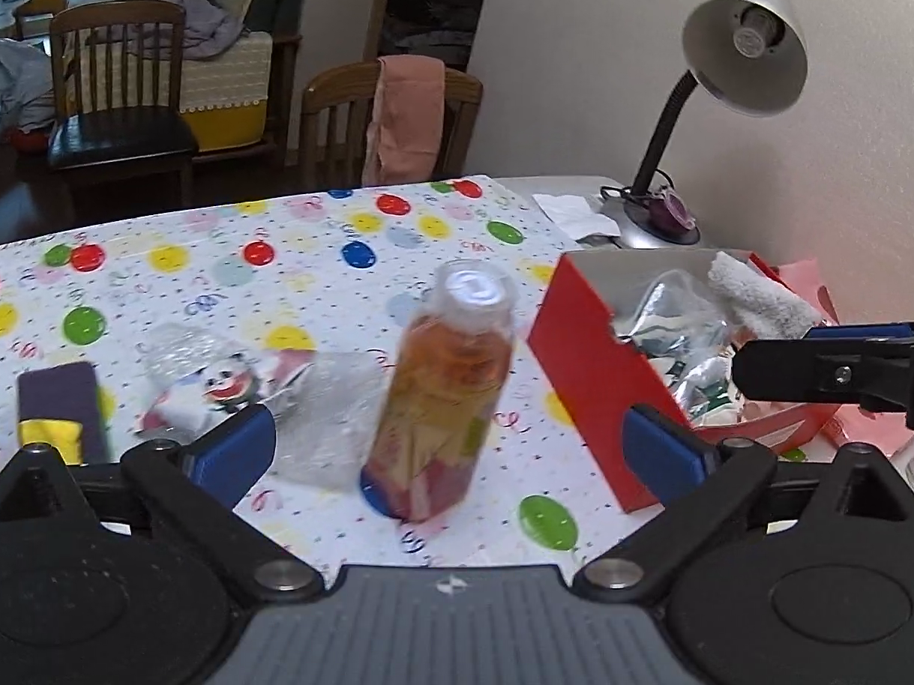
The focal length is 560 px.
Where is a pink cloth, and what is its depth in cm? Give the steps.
Location: (407, 118)
Edges: (370, 118), (443, 126)
Size in pixels = √((443 − 370)² + (126 − 118)²) = 73 px
Physical size ≈ 16.3 cm
Depth = focal length × physical size ÷ size in pixels = 560 × 16.3 ÷ 73 = 125.0 cm
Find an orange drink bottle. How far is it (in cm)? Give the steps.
Location: (445, 399)
Edges: (394, 374), (496, 409)
Size in pixels = √((496 − 394)² + (409 − 374)²) = 108 px
Physical size ≈ 6.2 cm
Depth = focal length × physical size ÷ size in pixels = 560 × 6.2 ÷ 108 = 32.1 cm
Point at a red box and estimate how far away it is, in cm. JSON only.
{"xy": [594, 376], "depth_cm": 44.8}
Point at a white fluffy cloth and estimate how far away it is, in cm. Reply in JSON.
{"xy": [759, 294], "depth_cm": 49.6}
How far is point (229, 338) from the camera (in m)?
0.465
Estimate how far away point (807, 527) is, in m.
0.061
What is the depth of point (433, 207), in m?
0.730
